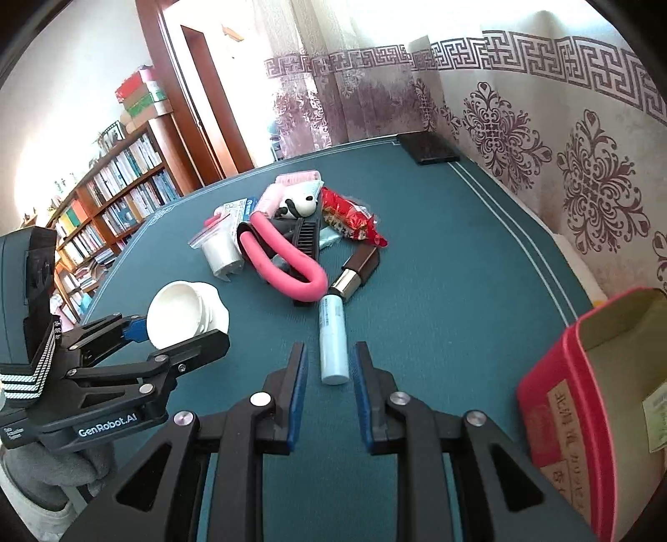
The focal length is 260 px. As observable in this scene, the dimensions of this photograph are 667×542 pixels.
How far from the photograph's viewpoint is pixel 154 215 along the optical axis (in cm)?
58.4

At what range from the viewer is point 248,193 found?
1.476 ft

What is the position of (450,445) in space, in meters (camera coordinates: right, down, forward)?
(0.037, 0.049, 0.061)

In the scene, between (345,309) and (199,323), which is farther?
(345,309)

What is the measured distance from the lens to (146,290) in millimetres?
330

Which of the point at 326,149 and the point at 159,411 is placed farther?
the point at 326,149

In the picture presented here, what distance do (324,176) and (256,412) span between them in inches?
16.13

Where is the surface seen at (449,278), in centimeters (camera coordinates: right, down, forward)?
(10.3, -0.6, 20.2)

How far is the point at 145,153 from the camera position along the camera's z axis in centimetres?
99.8

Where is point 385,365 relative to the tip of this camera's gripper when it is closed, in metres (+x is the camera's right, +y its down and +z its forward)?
(0.038, 0.019, 0.038)

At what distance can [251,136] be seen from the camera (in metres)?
2.35

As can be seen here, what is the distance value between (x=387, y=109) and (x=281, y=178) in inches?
12.39

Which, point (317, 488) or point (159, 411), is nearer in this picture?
point (159, 411)

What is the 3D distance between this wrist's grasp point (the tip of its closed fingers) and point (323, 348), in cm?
4.6

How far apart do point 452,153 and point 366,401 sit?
42.8 centimetres

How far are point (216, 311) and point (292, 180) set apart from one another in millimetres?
287

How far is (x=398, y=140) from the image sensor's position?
0.45m

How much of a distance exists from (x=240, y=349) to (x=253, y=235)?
114mm

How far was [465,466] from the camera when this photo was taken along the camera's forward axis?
0.05m

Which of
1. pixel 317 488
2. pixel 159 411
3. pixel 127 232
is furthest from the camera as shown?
pixel 127 232

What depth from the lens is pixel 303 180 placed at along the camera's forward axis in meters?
0.37

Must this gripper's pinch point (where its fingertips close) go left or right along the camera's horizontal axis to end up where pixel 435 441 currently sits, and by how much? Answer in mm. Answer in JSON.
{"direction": "right", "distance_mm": 27}

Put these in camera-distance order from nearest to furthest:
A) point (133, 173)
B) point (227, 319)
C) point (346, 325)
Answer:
point (227, 319) < point (346, 325) < point (133, 173)

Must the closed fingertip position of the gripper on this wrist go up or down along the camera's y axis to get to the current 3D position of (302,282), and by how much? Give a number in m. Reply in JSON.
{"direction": "up", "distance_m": 0.038}

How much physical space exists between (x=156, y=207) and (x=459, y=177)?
1.58 m

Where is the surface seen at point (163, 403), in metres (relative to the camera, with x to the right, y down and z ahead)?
(-0.077, 0.056, 0.092)

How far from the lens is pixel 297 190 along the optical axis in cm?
34.5
